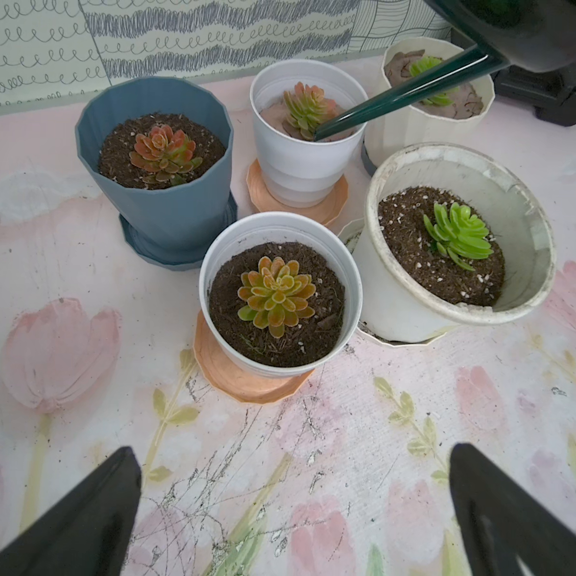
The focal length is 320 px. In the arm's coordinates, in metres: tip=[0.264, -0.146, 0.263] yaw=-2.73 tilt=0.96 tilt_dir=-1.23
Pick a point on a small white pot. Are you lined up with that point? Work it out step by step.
Small white pot: pixel (267, 226)
Where the gripper would land if lowered vertically: (269, 463)
Offset right in the picture ≈ -0.011 m
Offset up in the picture ≈ 0.176 m
Picture right, in the arm's axes = (cos(yaw), sin(yaw)) = (cos(-2.73), sin(-2.73)) = (-0.916, -0.400)
Picture up, in the arm's axes = (-sin(yaw), cos(yaw)) = (0.400, -0.916)
Move = offset right × picture right + offset up × picture up = -0.011 × (-0.916, -0.400) + 0.176 × (0.400, -0.916) = (0.080, -0.157) m
Goal = tip + move = (0.264, -0.146) + (0.080, -0.157) = (0.344, -0.303) m
Distance to move = √(0.080² + (-0.157)²) = 0.176 m
Lined up (within 0.02 m)? 0.176 ≥ 0.02, so no
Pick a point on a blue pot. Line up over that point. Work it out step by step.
Blue pot: pixel (174, 221)
Where the gripper would land if lowered vertically: (269, 463)
Offset right in the picture ≈ -0.099 m
Offset up in the picture ≈ 0.191 m
Picture right, in the arm's axes = (cos(yaw), sin(yaw)) = (cos(-2.73), sin(-2.73)) = (-0.916, -0.400)
Picture up, in the arm's axes = (-sin(yaw), cos(yaw)) = (0.400, -0.916)
Move = offset right × picture right + offset up × picture up = -0.099 × (-0.916, -0.400) + 0.191 × (0.400, -0.916) = (0.167, -0.135) m
Goal = tip + move = (0.264, -0.146) + (0.167, -0.135) = (0.431, -0.281) m
Distance to move = √(0.167² + (-0.135)²) = 0.215 m
Already lined up (within 0.02 m)? 0.215 ≥ 0.02, so no
